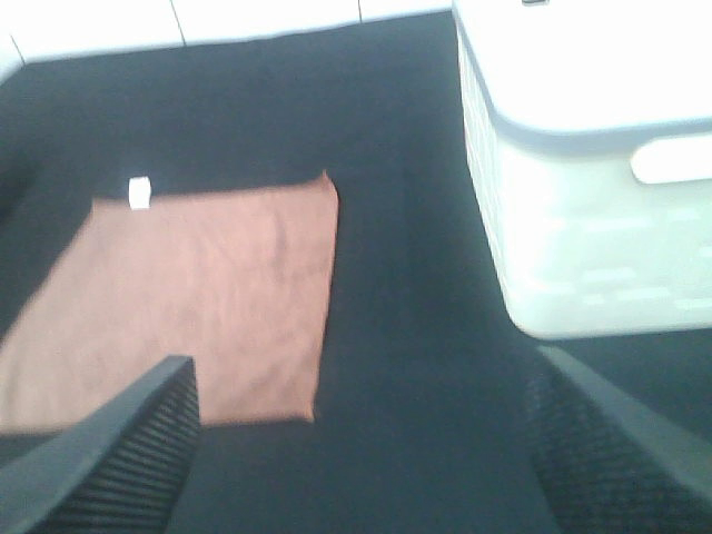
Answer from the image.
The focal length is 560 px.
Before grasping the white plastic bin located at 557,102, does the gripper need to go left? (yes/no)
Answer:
No
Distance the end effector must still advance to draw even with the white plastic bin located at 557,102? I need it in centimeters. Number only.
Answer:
27.1
